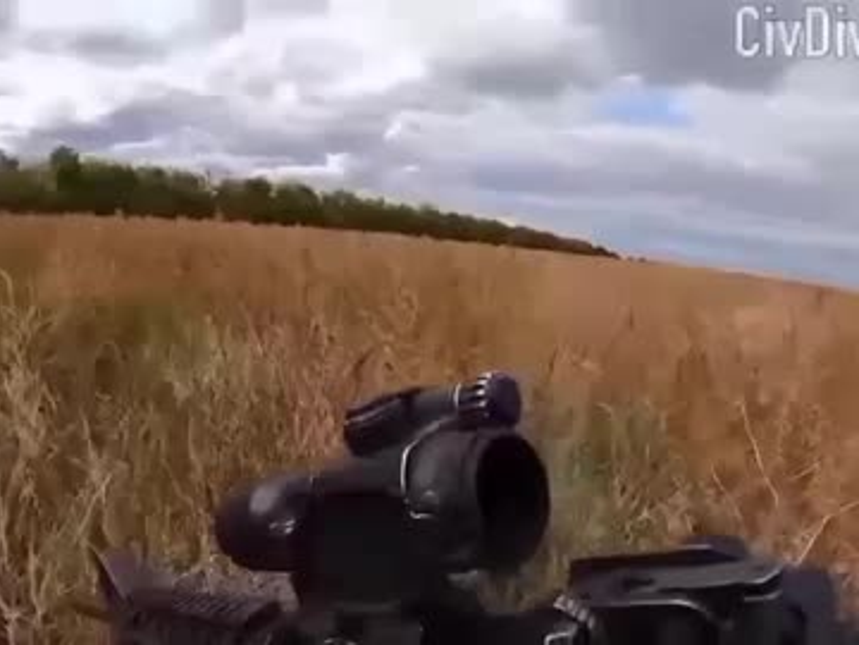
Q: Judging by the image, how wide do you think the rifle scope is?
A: about 63 millimetres
